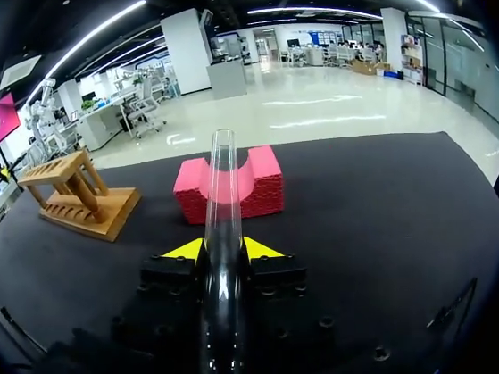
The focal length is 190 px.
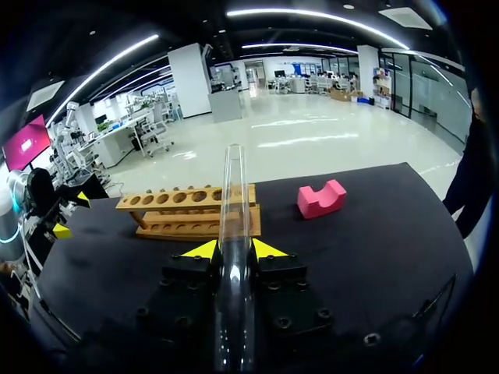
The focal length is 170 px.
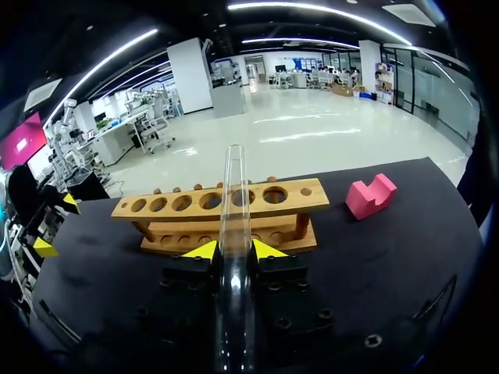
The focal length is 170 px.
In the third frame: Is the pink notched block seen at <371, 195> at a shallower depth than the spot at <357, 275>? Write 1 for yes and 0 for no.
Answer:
0
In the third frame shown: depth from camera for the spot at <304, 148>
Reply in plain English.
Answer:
The image puts the spot at <304, 148> at a depth of 2.03 m.
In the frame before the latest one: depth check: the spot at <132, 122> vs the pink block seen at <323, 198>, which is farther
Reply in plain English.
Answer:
Of the spot at <132, 122> and the pink block seen at <323, 198>, the more remote from the camera is the spot at <132, 122>.
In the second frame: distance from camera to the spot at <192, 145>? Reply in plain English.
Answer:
The depth at the spot at <192, 145> is 2.78 m.
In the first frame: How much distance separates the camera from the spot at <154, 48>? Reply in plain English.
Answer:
The camera is separated from the spot at <154, 48> by 4.14 m.
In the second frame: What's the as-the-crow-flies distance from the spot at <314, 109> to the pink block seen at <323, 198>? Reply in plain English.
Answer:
The segment joining the spot at <314, 109> and the pink block seen at <323, 198> has a length of 4.21 m.
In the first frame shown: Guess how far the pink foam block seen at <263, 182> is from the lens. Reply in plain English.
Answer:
The pink foam block seen at <263, 182> is at a depth of 0.13 m.
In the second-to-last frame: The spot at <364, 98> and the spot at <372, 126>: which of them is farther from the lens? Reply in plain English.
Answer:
Out of the spot at <364, 98> and the spot at <372, 126>, the one further from the camera is the spot at <364, 98>.
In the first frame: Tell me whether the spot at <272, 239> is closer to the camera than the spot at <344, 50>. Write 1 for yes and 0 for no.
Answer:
1
